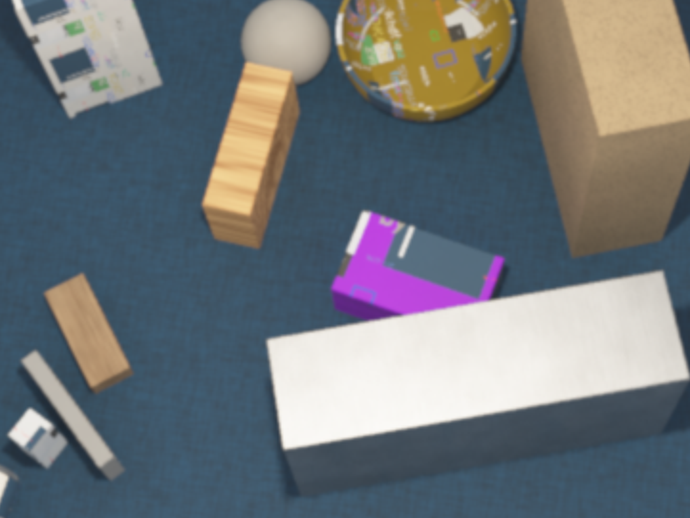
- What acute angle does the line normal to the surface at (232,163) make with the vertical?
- 0°.
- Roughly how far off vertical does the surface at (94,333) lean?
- 90°.
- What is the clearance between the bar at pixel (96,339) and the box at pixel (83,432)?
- 1.5cm.
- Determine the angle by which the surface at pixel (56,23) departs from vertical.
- 0°.
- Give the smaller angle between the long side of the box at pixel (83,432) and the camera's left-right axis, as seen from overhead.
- 52°.
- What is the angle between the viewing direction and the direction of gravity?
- 20°.
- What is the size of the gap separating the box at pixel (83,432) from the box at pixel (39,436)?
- 0.9cm.
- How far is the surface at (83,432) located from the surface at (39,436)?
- 3.0cm.
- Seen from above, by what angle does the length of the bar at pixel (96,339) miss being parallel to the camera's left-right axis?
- 62°.
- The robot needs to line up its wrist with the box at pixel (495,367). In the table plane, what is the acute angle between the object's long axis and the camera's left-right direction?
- 9°.
